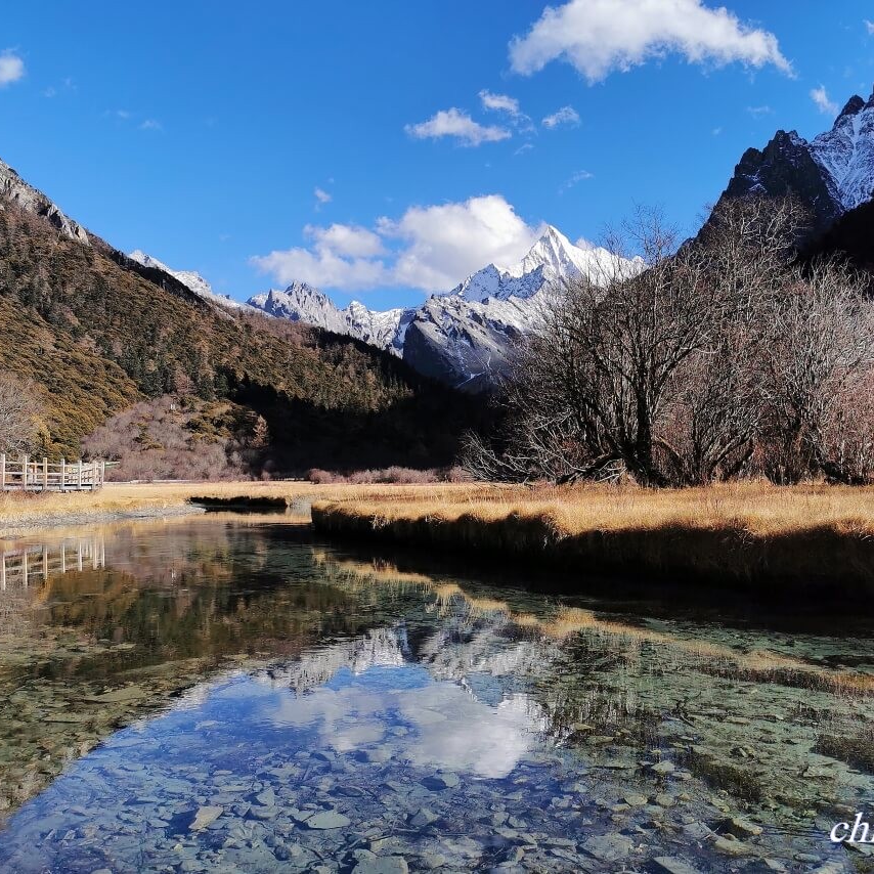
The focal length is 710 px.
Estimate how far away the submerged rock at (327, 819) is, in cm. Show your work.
Opposite edges: (305, 824), (349, 818)
Physical size ~ 30.1 cm
Size in pixels = sqrt((349 - 305)**2 + (824 - 818)**2) = 44 px
Distance = focal length * physical size / size in pixels = 710 * 30.1 / 44 = 485.7 cm
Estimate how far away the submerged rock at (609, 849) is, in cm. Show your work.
Opposite edges: (579, 848), (633, 845)
Physical size ~ 33.9 cm
Size in pixels = sqrt((633 - 579)**2 + (848 - 845)**2) = 54 px
Distance = focal length * physical size / size in pixels = 710 * 33.9 / 54 = 445.7 cm
